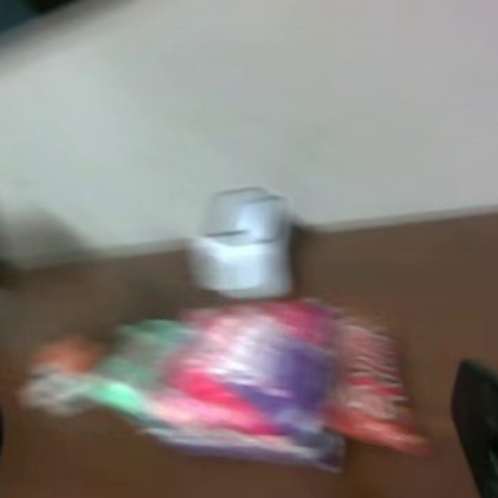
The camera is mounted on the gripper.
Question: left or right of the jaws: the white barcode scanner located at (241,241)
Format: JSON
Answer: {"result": "right"}

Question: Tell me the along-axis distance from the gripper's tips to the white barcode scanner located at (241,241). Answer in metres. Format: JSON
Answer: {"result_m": 0.398}

